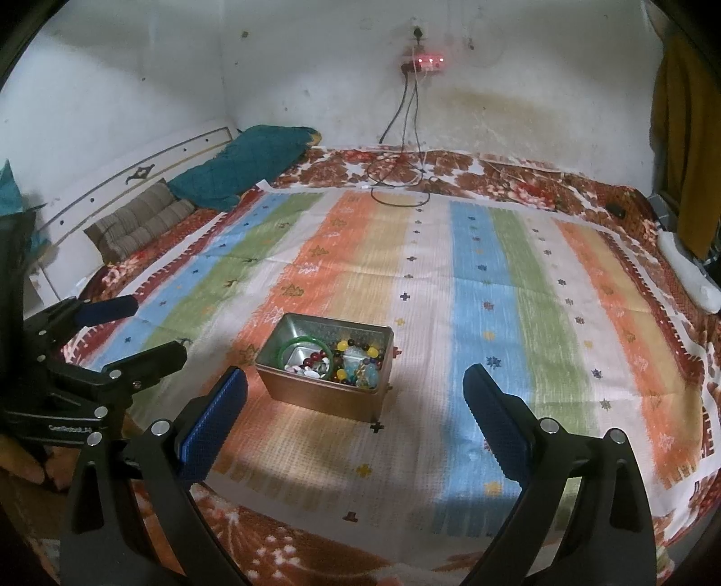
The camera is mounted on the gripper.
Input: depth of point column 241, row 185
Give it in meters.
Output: Close to 0.847 meters.
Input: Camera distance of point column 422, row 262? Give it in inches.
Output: Estimated at 20.6 inches.
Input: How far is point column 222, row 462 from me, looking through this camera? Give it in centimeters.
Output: Estimated at 23.5 centimeters.
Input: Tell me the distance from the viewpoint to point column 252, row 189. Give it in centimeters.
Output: Point column 252, row 189 sits about 85.5 centimeters away.
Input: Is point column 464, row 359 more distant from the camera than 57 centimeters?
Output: No.
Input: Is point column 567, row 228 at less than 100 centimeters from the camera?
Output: Yes.
